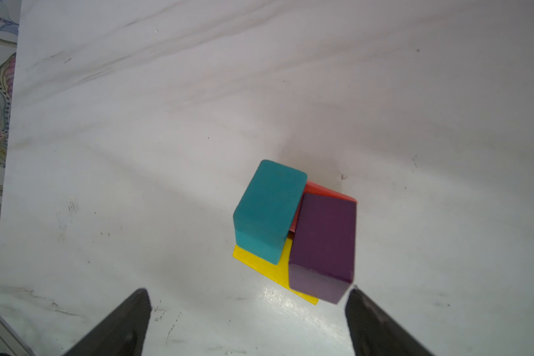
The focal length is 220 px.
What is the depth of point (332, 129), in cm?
17.7
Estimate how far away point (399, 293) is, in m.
0.167
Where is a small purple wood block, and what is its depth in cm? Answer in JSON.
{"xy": [321, 262], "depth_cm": 10.4}
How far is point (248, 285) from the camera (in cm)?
21.3
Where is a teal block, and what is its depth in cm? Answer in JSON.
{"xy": [263, 215], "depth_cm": 11.5}
